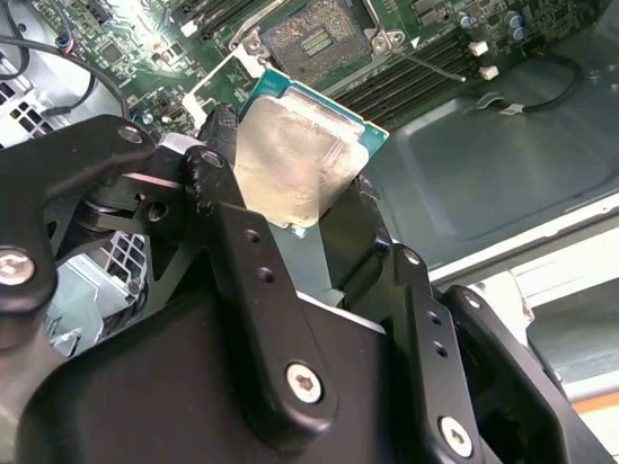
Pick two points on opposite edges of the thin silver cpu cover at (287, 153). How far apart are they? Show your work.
Real span: about 4.1 cm
Edge pixels: (240, 126), (346, 187)
Span in pixels = sqrt((346 - 240)^2 + (187 - 126)^2) = 122 px
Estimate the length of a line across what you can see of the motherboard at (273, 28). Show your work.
Real span: about 33.9 cm
Edge pixels: (73, 28), (581, 28)
Span in pixels = 581 - 73 = 508 px
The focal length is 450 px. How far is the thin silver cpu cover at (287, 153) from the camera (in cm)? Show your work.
Distance from the camera = focal length * real span / span in pixels = 450 * 4.1 / 122 = 15.1 cm
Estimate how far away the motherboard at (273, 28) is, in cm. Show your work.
Distance from the camera = focal length * real span / span in pixels = 450 * 33.9 / 508 = 30.0 cm
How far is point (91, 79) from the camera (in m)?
0.322
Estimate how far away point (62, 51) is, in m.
0.293
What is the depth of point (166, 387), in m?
0.060
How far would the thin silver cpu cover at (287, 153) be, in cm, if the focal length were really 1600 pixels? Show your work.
Distance from the camera = focal length * real span / span in pixels = 1600 * 4.1 / 122 = 53.8 cm
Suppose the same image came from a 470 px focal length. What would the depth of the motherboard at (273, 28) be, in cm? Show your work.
Distance from the camera = focal length * real span / span in pixels = 470 * 33.9 / 508 = 31.4 cm
